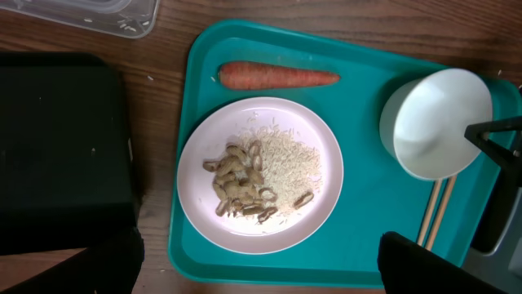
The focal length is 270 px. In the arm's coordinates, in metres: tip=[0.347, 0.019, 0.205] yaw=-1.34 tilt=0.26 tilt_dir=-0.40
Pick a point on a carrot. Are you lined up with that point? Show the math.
Carrot: at (243, 74)
Where the gripper would land: (232, 134)
Error right in the picture: about 0.011 m
Error up in the picture: about 0.062 m
Picture right, in the arm's axes = (cos(yaw), sin(yaw)) = (cos(-1.34), sin(-1.34)) = (0.229, -0.973)
Picture up, in the arm's axes = (-sin(yaw), cos(yaw)) = (0.973, 0.229)
Move = error right * picture right + error up * picture up = 0.011 * (0.229, -0.973) + 0.062 * (0.973, 0.229) = (0.063, 0.003) m
Goal = tip + move = (0.347, 0.019) + (0.063, 0.003) = (0.410, 0.022) m
Length of the move = sqrt(0.063^2 + 0.003^2) = 0.063 m
Lined up (within 0.02 m)? 0.063 >= 0.02, so no
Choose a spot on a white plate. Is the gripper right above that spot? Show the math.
White plate: at (243, 237)
Where the gripper would land: (232, 134)
Error right in the picture: about 0.011 m
Error up in the picture: about -0.129 m
Picture right, in the arm's axes = (cos(yaw), sin(yaw)) = (cos(-1.34), sin(-1.34)) = (0.229, -0.973)
Picture up, in the arm's axes = (-sin(yaw), cos(yaw)) = (0.973, 0.229)
Move = error right * picture right + error up * picture up = 0.011 * (0.229, -0.973) + (-0.129) * (0.973, 0.229) = (-0.123, -0.040) m
Goal = tip + move = (0.347, 0.019) + (-0.123, -0.040) = (0.224, -0.021) m
Length of the move = sqrt((-0.123)^2 + (-0.040)^2) = 0.129 m
Lined up (within 0.02 m)? 0.129 >= 0.02, so no
